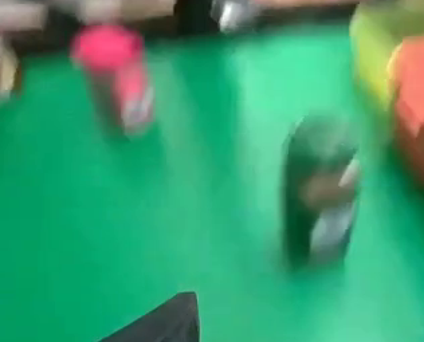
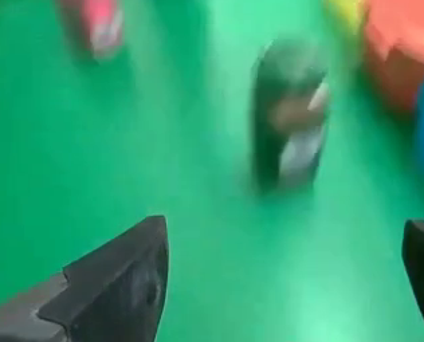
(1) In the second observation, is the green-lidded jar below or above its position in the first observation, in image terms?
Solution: above
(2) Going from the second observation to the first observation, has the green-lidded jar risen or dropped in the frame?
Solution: dropped
